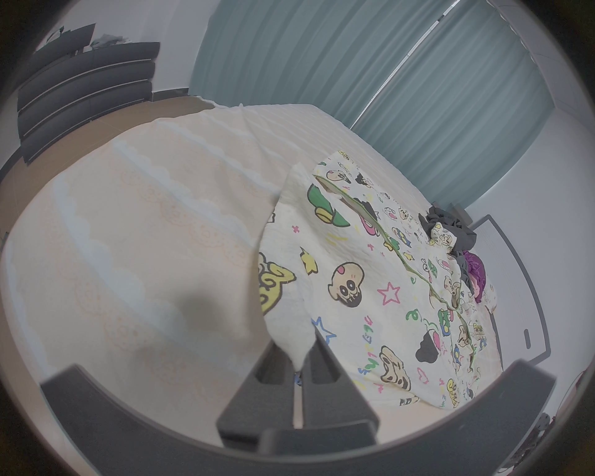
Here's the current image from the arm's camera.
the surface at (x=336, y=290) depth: 123 millimeters.
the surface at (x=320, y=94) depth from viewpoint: 1054 millimeters.
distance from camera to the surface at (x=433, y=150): 1097 millimeters.
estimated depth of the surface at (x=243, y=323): 80 millimeters.
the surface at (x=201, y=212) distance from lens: 108 millimeters.
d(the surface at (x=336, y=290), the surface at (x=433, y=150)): 1802 millimeters.
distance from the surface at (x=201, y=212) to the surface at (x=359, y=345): 154 millimeters.
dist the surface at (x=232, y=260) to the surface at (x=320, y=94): 1557 millimeters.
